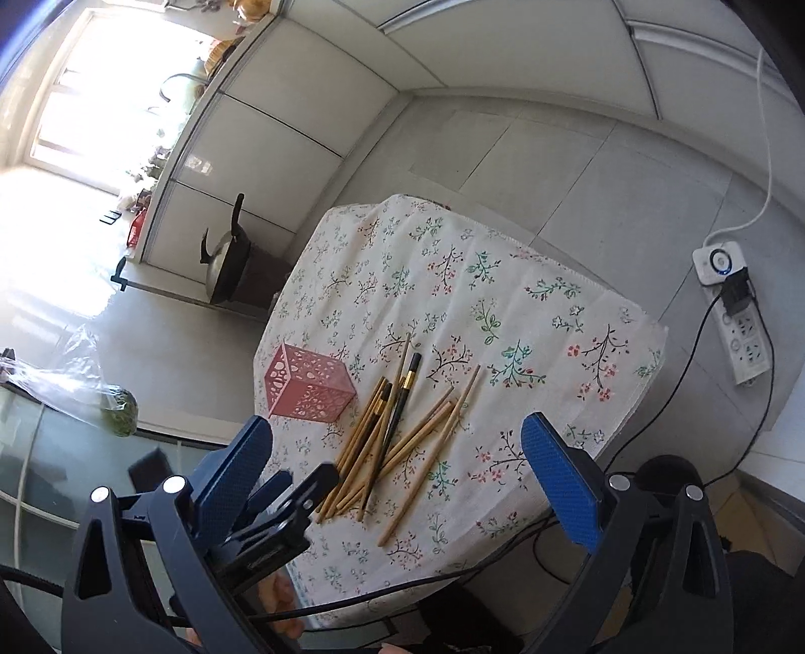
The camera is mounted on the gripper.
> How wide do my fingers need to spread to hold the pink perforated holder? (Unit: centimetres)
9.2 cm
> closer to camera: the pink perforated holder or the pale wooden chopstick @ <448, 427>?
the pale wooden chopstick
